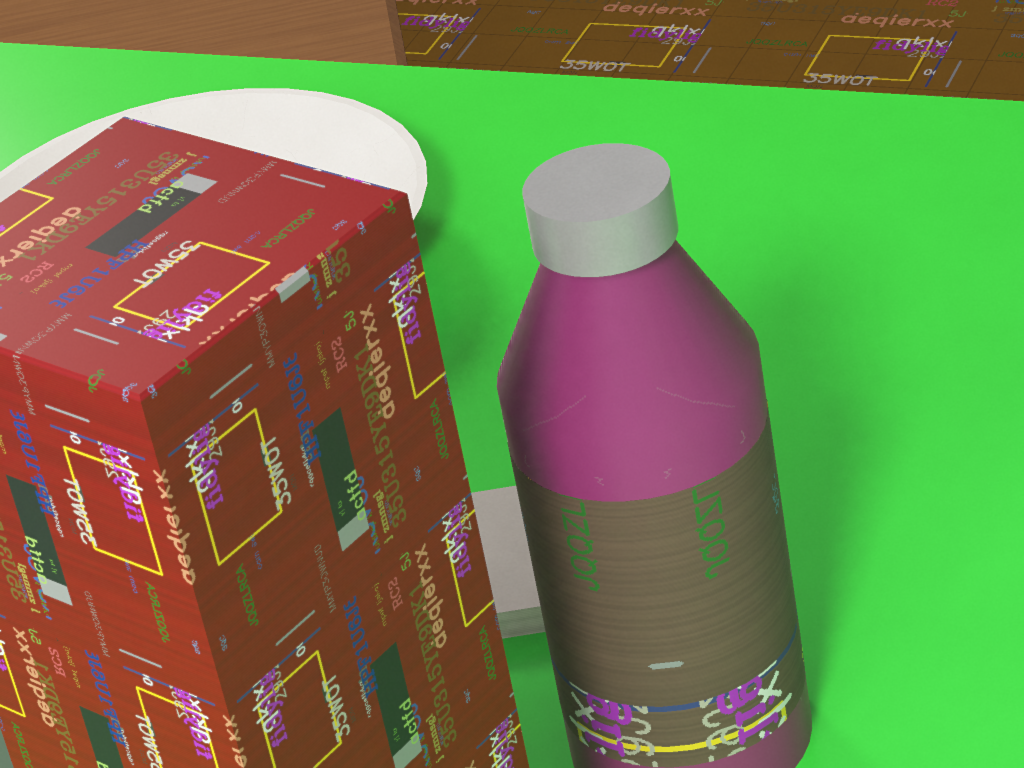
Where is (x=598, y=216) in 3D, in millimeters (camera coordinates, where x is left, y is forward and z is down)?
(-17, 603, -33)

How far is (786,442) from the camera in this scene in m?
0.782

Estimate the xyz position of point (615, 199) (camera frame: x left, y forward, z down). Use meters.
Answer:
(-0.021, 0.607, -0.037)

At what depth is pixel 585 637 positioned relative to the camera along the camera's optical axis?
0.652 metres

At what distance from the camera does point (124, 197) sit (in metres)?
0.547

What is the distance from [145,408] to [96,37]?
5.003 ft

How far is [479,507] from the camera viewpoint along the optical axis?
2.518 feet

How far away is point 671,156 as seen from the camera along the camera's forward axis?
0.910 metres

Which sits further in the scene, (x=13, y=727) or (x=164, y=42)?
(x=164, y=42)

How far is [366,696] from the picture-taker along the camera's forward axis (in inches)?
22.03

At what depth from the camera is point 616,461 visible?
61.9 centimetres

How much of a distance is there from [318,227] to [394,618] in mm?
78

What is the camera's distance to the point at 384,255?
0.532 m

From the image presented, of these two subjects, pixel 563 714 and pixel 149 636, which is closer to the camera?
pixel 149 636

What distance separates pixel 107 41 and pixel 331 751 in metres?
1.471

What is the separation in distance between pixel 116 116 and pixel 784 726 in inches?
14.10

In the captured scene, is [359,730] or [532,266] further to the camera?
[532,266]
